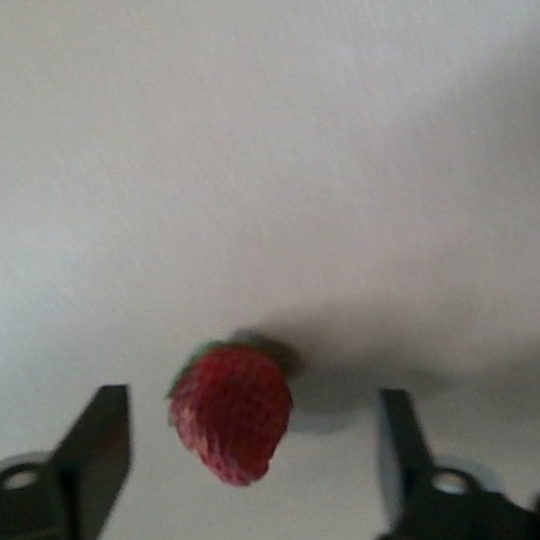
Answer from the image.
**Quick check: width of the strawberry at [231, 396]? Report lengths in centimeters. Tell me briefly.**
3.3 centimetres, roughly.

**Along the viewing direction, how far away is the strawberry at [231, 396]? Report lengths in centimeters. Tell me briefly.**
16.8 centimetres or so.

